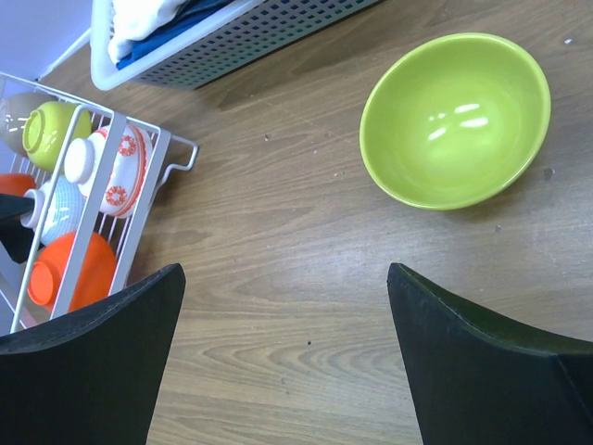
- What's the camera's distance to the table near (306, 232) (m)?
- Approximately 0.340 m
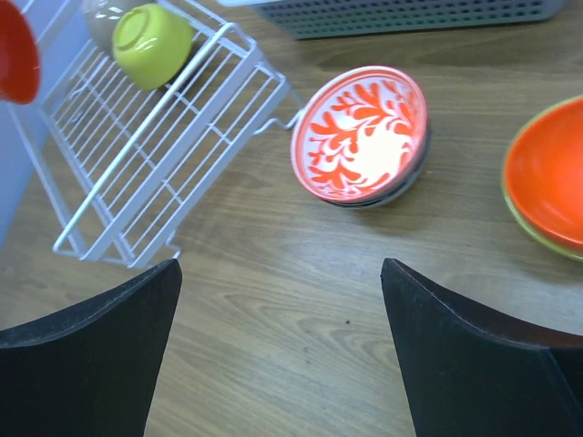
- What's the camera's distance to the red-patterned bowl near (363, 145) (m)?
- Approximately 0.322 m
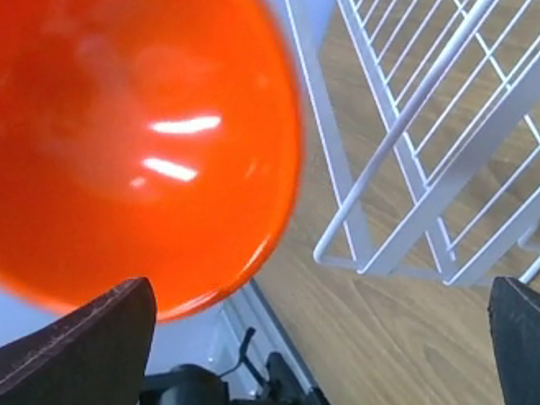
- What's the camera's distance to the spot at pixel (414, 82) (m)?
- Approximately 0.522 m
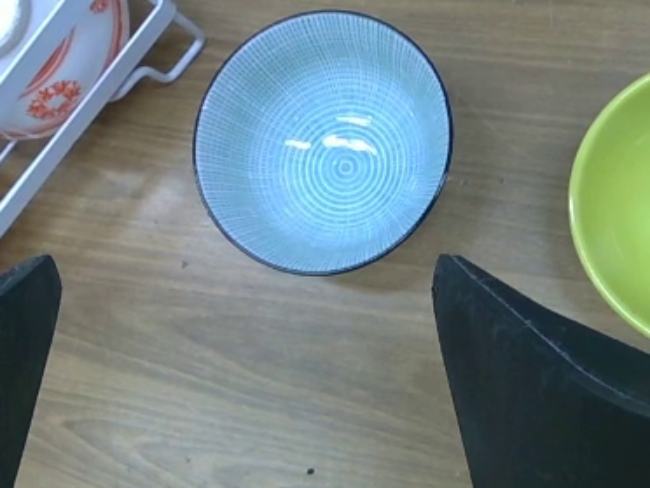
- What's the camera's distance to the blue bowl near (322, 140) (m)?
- Approximately 0.321 m
